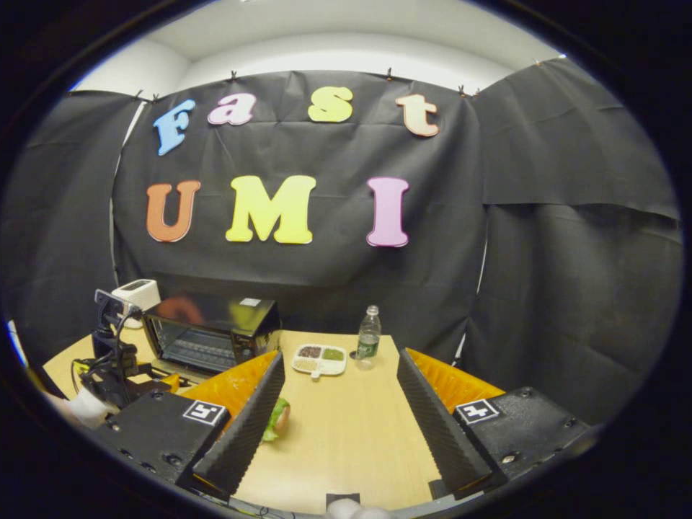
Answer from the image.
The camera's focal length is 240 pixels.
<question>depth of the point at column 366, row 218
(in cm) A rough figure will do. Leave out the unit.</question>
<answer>87</answer>
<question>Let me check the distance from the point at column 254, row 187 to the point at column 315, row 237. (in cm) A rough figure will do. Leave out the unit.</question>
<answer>34</answer>
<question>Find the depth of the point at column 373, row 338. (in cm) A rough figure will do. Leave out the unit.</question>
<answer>61</answer>
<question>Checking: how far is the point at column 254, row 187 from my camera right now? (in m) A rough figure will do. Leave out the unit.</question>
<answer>0.84</answer>
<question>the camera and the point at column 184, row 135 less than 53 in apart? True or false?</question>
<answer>true</answer>
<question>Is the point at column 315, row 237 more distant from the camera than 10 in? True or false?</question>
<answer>true</answer>
